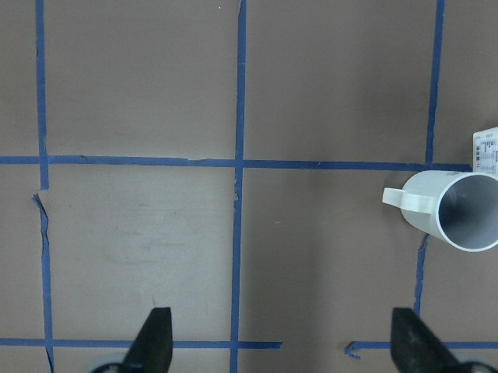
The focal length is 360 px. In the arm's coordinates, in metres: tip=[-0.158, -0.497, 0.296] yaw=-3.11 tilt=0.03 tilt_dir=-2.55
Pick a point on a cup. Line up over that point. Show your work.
Cup: pixel (452, 206)
Where the gripper would land: (255, 212)
Gap right in the image ≈ 0.250 m
Gap up in the image ≈ 0.006 m
Image right, in the arm's axes = (cos(yaw), sin(yaw)) = (cos(-3.11), sin(-3.11)) = (-1.000, -0.032)
Image up, in the arm's axes = (-sin(yaw), cos(yaw)) = (0.032, -1.000)
Move = gap right × image right + gap up × image up = 0.250 × (-1.000, -0.032) + 0.006 × (0.032, -1.000) = (-0.250, -0.014) m
Goal = tip + move = (-0.158, -0.497) + (-0.250, -0.014) = (-0.408, -0.511) m
Distance to move = √((-0.250)² + (-0.014)²) = 0.250 m
Already lined up (within 0.02 m)? 0.250 ≥ 0.02, so no
